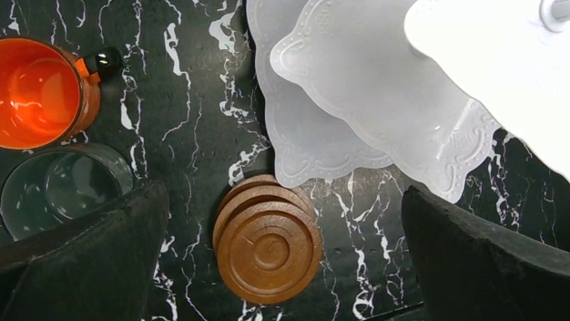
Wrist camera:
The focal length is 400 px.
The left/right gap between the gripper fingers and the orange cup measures twenty-four centimetres to the left.
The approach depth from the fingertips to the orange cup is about eighteen centimetres.
